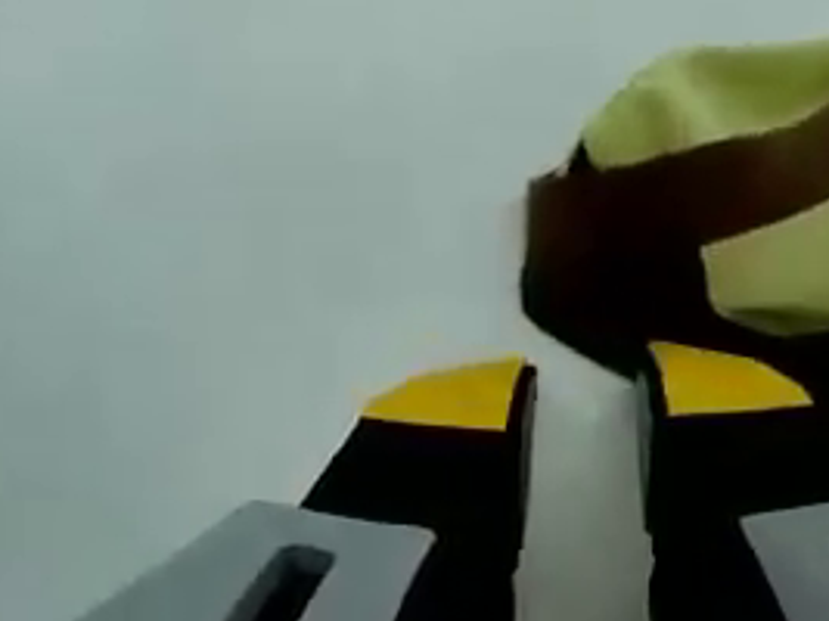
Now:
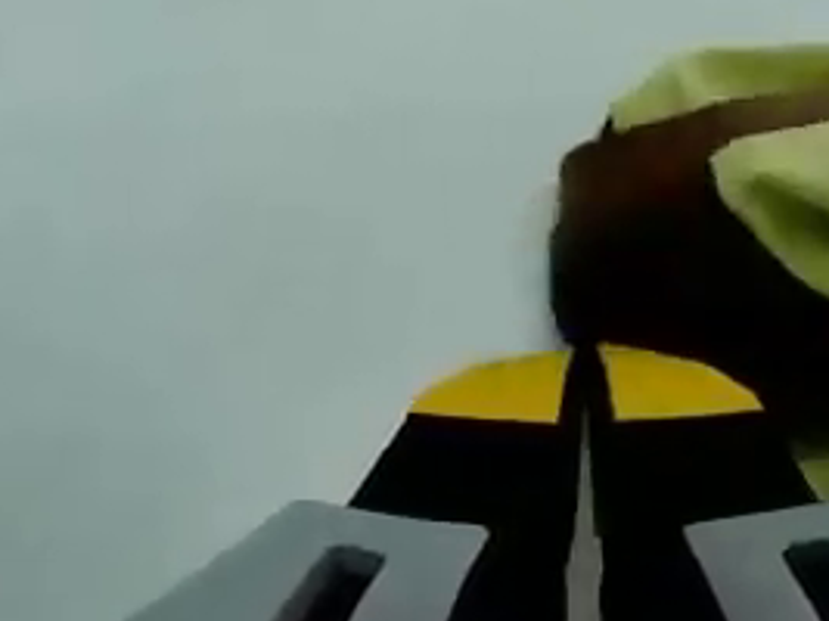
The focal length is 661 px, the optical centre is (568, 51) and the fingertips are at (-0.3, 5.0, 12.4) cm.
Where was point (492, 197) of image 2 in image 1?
[476, 193]
